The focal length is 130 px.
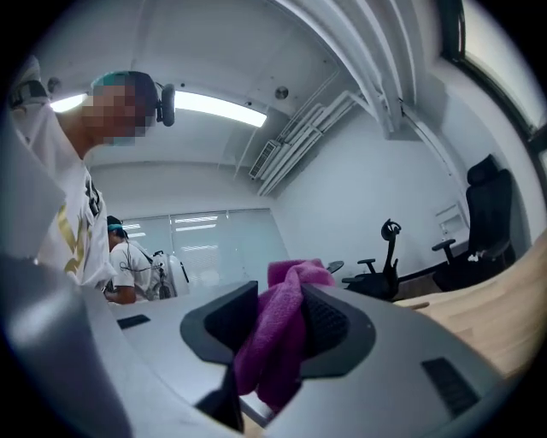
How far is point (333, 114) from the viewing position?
61.84 inches

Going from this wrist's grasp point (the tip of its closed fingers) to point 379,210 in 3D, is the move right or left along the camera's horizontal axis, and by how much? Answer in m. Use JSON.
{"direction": "right", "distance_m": 1.469}

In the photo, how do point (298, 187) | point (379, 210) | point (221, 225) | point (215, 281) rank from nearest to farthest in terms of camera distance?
point (379, 210)
point (215, 281)
point (221, 225)
point (298, 187)

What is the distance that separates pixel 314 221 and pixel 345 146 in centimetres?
143.8

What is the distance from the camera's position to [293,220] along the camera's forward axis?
281.6 centimetres

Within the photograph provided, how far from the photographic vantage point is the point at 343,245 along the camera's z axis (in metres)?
2.00

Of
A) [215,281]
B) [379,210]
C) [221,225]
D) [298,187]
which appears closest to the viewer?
[379,210]

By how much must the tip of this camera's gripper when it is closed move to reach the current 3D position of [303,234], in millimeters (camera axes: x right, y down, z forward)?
(570, 257, 2509)

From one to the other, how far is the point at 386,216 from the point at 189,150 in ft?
11.60

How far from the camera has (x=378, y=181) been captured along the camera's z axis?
1.52 meters

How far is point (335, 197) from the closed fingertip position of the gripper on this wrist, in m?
2.25

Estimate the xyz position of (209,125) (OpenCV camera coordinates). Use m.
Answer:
(-1.157, -1.639, 1.799)

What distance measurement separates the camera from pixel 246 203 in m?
2.85

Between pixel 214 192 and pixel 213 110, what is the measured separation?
1660mm

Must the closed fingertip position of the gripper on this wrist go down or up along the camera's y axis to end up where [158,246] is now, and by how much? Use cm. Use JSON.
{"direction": "down", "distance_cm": 39.0}

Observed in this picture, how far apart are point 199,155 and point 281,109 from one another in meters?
1.81

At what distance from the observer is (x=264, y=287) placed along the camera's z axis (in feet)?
7.50

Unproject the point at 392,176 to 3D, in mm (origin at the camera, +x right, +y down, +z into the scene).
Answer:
(1580, -588, 1356)

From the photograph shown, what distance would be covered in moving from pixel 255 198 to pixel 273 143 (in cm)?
136.2

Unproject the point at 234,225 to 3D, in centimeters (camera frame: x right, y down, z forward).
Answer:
(-84.3, 11.3, 252.2)

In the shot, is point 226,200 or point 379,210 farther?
point 226,200

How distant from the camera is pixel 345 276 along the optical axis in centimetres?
195.8

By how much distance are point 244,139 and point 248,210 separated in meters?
1.50

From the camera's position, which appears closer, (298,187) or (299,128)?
(299,128)

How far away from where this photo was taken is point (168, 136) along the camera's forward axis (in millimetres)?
1637

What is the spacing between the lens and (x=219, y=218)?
241.6 centimetres

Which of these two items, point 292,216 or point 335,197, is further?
point 292,216
